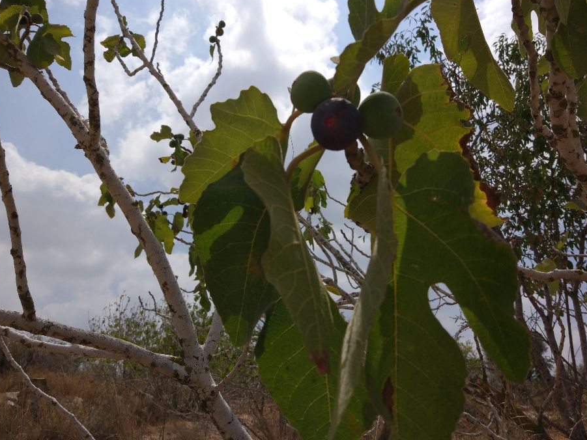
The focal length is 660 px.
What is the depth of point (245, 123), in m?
0.47
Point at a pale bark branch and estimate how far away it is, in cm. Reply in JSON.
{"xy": [150, 63], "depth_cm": 128.8}
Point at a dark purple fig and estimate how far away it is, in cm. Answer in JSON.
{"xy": [336, 124], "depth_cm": 39.8}
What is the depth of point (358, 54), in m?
0.38
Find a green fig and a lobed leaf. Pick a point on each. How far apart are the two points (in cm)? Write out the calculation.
Green fig: at (380, 115), depth ~ 40.7 cm
Lobed leaf: at (290, 252), depth ~ 34.3 cm
Difference across the image ~ 9.7 cm
Depth difference = 40.7 - 34.3 = 6.4 cm
Distance = sqrt(difference across the image**2 + depth difference**2) = sqrt(9.7**2 + 6.4**2) = 11.6 cm
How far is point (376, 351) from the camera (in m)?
0.42
